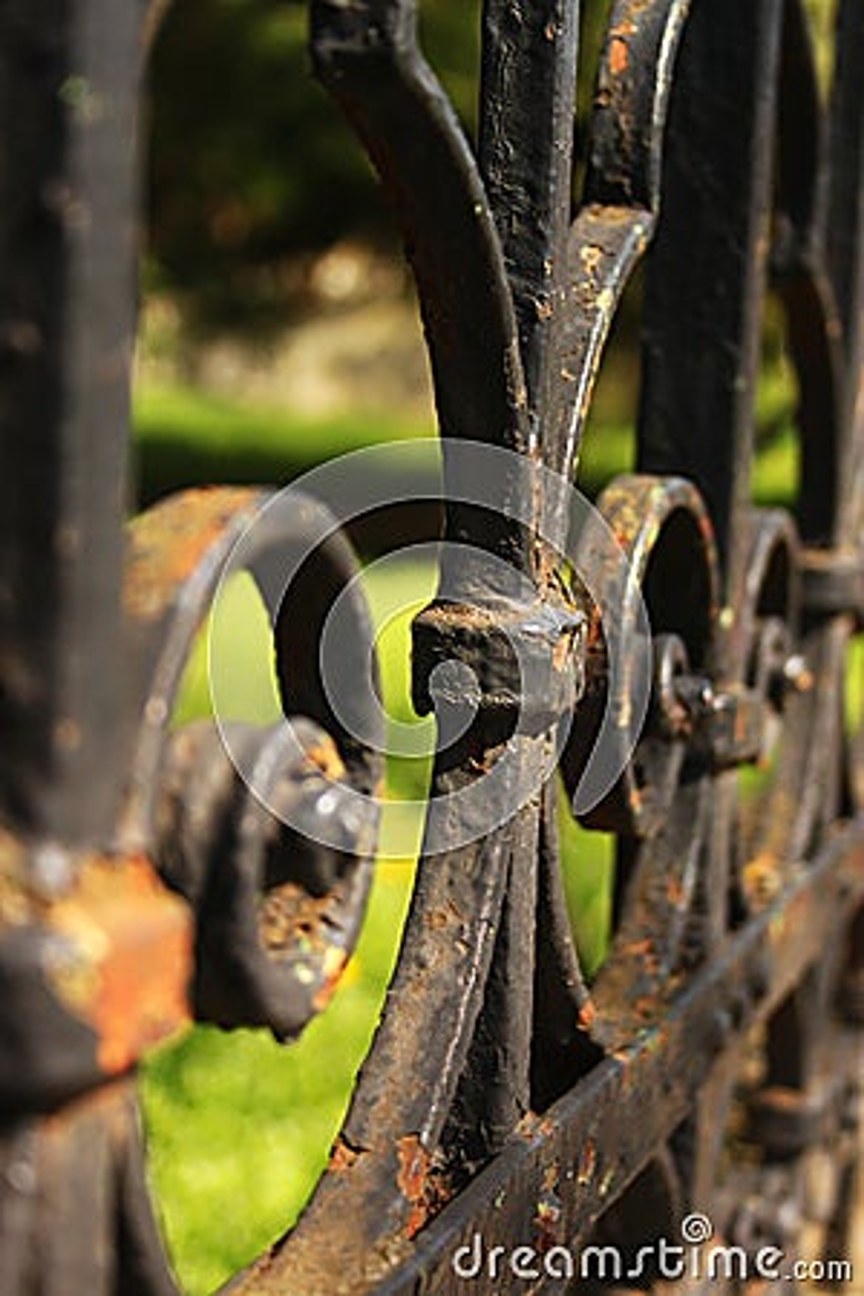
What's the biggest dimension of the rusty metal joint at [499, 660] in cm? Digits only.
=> 4.5
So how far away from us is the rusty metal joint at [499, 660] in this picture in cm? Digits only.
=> 80.7
